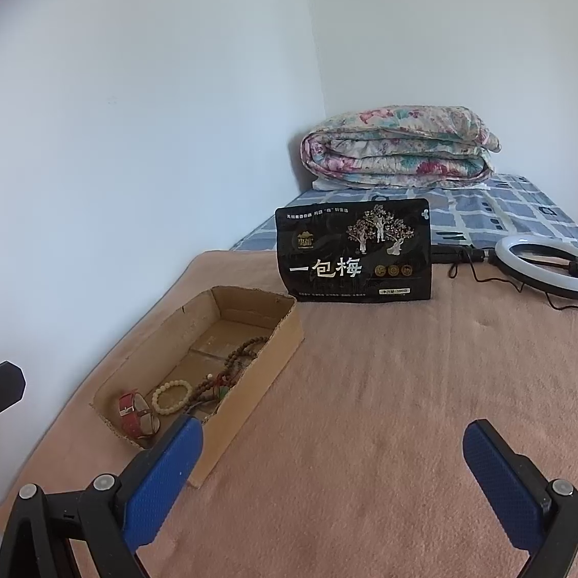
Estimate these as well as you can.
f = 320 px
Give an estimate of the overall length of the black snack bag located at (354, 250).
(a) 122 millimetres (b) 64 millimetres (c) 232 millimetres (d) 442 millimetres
(c)
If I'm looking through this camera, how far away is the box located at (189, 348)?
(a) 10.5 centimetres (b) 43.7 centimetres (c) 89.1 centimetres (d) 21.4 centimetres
(b)
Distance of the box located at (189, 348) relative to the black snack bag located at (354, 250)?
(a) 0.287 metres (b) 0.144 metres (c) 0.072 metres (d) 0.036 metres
(a)
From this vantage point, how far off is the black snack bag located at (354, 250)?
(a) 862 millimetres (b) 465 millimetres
(b)
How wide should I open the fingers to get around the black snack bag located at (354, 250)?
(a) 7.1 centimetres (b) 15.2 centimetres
(b)
